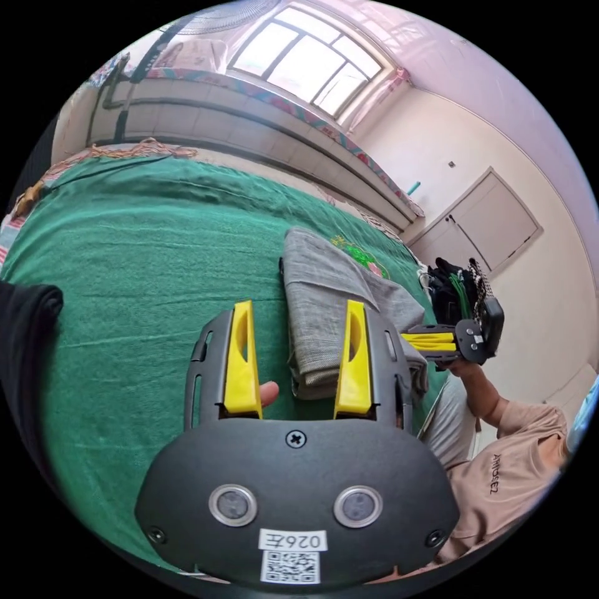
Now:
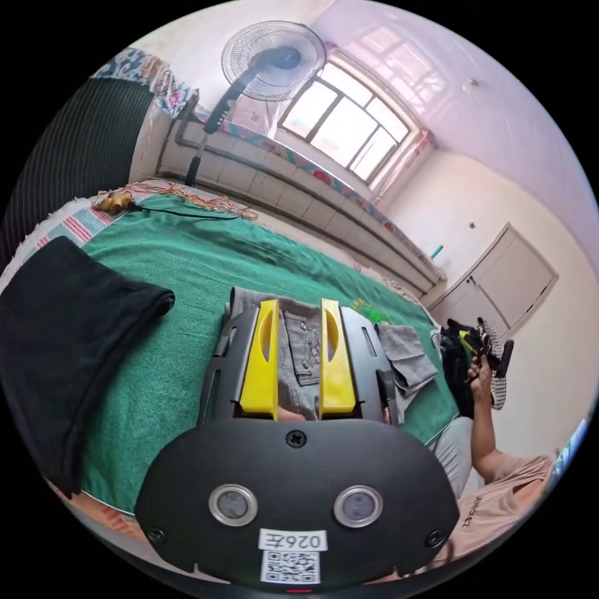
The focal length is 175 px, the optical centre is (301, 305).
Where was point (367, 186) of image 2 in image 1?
[334, 121]
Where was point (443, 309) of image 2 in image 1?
[422, 247]
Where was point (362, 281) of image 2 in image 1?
[339, 216]
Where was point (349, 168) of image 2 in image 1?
[314, 102]
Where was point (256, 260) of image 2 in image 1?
[190, 202]
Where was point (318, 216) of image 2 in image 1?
[279, 150]
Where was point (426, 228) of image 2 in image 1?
[402, 164]
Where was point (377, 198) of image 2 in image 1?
[347, 133]
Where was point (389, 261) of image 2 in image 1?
[363, 197]
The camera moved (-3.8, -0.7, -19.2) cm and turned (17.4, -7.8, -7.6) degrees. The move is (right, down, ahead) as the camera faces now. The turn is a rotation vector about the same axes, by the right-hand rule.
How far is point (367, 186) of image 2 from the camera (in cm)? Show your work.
Match in image 1: (334, 121)
Lens distortion: too large to triangulate
Depth ≈ 399.9 cm
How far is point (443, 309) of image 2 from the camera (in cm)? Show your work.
Match in image 1: (422, 247)
Lens distortion: too large to triangulate
Depth ≈ 286.7 cm
